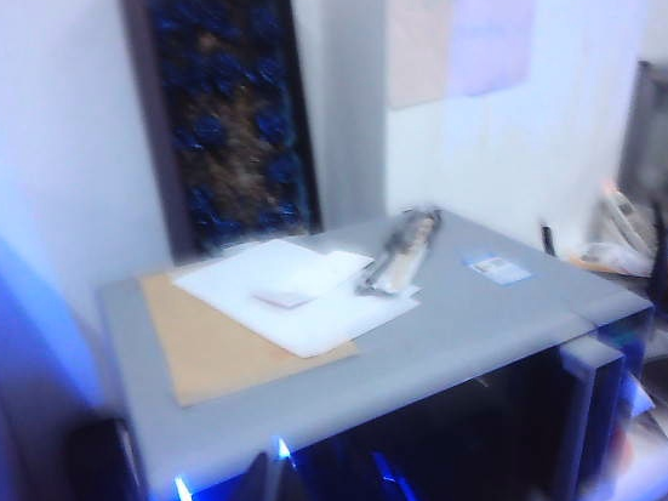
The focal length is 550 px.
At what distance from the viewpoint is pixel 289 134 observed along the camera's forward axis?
83.0 centimetres

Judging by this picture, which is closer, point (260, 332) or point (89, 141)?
point (260, 332)

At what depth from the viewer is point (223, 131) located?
78.5 cm

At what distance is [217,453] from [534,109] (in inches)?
32.94

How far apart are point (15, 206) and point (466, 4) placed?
71.0 centimetres

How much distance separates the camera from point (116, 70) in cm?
77.6

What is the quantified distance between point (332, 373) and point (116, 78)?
1.904ft

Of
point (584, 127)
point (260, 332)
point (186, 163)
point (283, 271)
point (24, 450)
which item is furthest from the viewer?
point (584, 127)

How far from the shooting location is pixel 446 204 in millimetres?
943

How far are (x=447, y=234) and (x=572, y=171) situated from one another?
56.7cm

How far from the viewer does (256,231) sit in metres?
0.802

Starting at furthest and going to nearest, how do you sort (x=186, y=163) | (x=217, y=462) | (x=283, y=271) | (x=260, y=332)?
(x=186, y=163) → (x=283, y=271) → (x=260, y=332) → (x=217, y=462)

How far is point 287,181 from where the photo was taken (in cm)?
82.6

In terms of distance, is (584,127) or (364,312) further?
(584,127)

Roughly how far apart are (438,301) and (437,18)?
479mm

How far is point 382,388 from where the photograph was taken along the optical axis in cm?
40.5

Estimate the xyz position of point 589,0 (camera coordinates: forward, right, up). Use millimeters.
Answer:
(943, 436, 427)

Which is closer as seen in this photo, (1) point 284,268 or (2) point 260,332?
(2) point 260,332

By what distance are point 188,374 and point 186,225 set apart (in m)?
0.389

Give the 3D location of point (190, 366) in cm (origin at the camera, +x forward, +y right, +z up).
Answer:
(43.0, -11.2, -9.1)

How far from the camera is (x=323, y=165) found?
1.011 metres

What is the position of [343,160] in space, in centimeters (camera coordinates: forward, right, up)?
(94.8, 1.7, 15.5)

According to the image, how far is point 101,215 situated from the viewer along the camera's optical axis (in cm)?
83.0
